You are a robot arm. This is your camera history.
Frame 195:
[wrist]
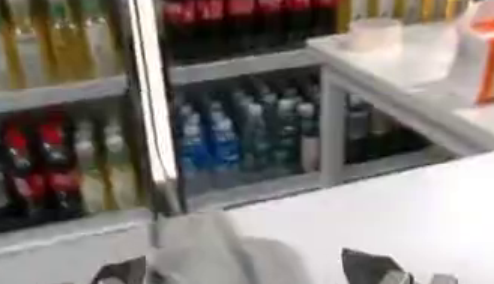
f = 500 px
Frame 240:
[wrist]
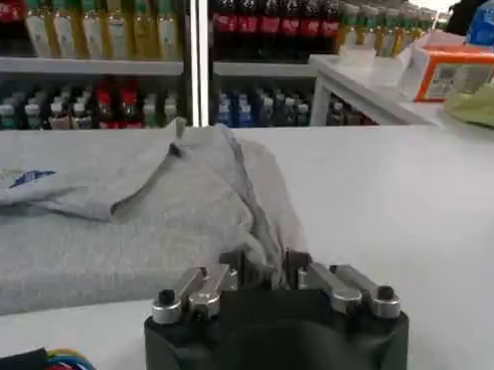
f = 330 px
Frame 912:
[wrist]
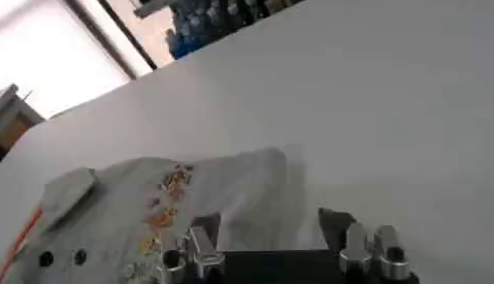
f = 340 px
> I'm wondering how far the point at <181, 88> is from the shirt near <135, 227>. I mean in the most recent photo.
Roughly 234 mm in a straight line.
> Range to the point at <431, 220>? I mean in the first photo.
406 mm, roughly.
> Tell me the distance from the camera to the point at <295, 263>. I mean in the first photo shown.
The point at <295, 263> sits about 361 mm away.
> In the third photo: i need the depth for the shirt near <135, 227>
It's about 303 mm away.
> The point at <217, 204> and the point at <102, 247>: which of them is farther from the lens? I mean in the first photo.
The point at <217, 204> is farther.
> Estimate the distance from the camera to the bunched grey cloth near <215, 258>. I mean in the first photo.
It's roughly 369 mm from the lens.
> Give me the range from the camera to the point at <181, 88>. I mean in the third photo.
Estimated at 483 mm.
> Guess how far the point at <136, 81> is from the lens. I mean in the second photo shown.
1104 mm.
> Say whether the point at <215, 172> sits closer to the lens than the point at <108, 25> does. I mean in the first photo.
No
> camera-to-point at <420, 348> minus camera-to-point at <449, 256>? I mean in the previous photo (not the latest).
-53 mm, approximately.
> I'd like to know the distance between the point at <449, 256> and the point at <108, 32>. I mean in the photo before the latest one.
The distance is about 1047 mm.
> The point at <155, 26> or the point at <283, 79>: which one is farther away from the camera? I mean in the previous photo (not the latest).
That's the point at <283, 79>.
